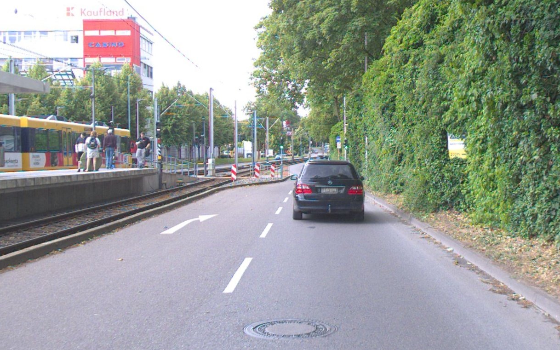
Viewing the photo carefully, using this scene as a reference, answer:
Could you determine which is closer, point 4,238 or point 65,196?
point 4,238

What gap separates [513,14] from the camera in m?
10.2

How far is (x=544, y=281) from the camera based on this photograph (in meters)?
8.42

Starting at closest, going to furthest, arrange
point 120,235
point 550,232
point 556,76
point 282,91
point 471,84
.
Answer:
1. point 556,76
2. point 550,232
3. point 471,84
4. point 120,235
5. point 282,91

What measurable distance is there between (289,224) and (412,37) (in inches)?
208

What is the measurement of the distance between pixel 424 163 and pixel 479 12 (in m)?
7.22

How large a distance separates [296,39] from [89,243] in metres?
22.4

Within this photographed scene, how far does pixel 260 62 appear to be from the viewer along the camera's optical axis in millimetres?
49936

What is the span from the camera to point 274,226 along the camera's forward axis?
55.8 feet

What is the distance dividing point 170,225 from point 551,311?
11193mm

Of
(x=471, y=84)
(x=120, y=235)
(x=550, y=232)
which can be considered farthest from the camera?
(x=120, y=235)

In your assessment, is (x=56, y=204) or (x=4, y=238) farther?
(x=56, y=204)

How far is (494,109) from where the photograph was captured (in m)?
12.2

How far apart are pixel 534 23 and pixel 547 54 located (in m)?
0.82

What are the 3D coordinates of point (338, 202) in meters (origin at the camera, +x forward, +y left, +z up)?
(17.21, -1.37, -0.61)

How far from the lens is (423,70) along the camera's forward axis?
16.9 m

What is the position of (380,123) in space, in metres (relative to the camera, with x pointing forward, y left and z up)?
(26.99, -3.68, 1.81)

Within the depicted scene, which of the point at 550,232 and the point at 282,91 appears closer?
the point at 550,232

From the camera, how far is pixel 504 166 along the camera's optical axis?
1235 cm

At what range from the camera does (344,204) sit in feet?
56.4

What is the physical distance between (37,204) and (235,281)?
1434 cm

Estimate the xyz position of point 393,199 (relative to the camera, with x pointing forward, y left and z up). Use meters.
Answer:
(25.27, -3.88, -0.80)

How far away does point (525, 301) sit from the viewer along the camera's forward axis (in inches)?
316
